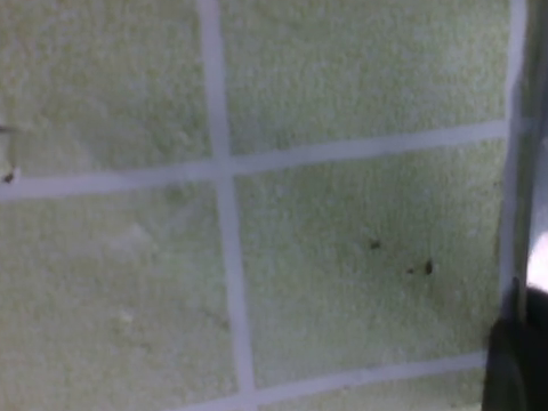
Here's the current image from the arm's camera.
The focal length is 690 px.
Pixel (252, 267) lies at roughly 11 cm from the camera.
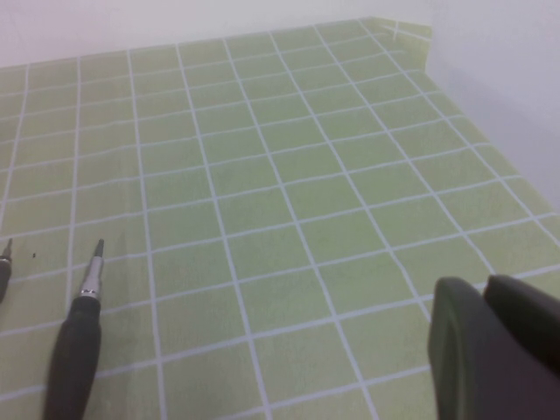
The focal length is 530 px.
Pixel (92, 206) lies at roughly 37 cm from the camera.
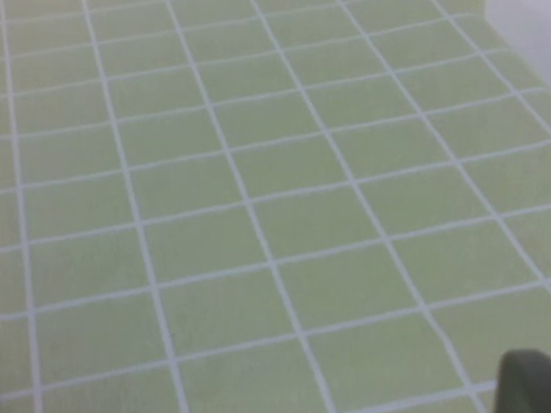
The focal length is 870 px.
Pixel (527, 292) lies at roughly 34 cm from the camera.
